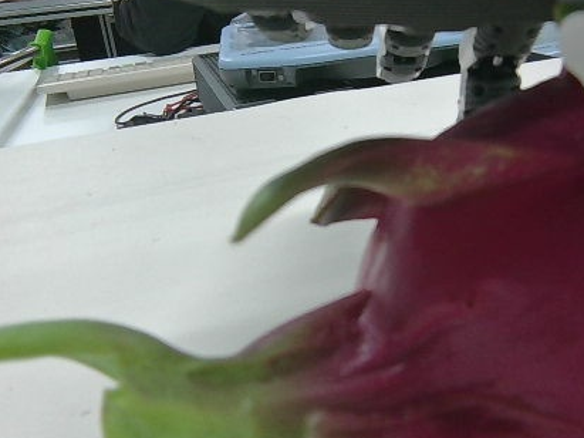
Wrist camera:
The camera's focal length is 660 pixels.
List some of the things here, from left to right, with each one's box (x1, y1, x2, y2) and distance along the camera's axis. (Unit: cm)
white keyboard: [36, 44, 219, 100], 87.5 cm
black electronic device: [193, 54, 459, 112], 63.1 cm
blue plastic tray: [219, 16, 462, 70], 63.4 cm

